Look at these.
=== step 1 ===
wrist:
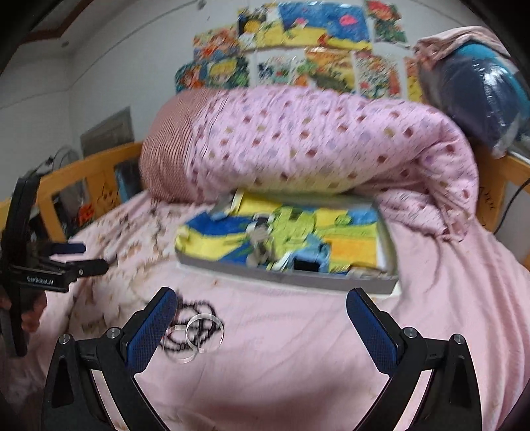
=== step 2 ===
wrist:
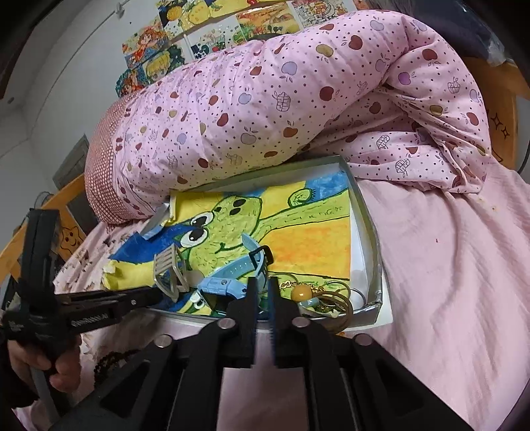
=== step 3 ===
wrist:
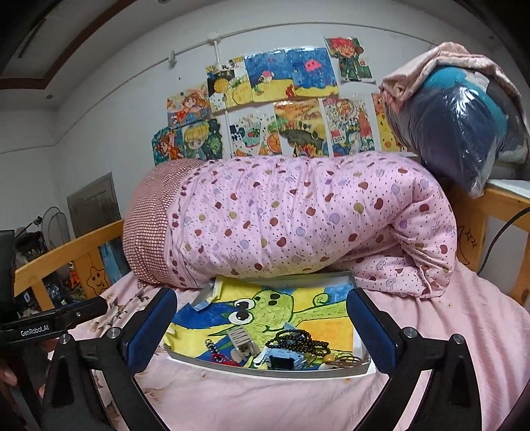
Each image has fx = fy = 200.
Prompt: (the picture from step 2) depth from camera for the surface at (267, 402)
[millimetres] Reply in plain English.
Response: It's about 105 millimetres away.

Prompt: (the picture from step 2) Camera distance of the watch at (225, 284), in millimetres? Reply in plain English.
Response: About 153 millimetres.

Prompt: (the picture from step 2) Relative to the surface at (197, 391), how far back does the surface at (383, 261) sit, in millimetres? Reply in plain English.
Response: It's 112 millimetres deeper.

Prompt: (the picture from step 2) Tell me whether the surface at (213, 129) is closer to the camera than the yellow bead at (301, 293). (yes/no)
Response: no

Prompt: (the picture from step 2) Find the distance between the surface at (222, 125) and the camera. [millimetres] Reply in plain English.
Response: Roughly 234 millimetres.

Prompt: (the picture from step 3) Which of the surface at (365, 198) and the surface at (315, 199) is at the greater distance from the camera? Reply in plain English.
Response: The surface at (315, 199) sits farther back.

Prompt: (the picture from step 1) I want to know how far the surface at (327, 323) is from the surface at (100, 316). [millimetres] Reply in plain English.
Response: About 316 millimetres.

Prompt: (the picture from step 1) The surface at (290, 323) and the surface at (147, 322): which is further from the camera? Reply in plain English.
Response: The surface at (290, 323) sits farther back.

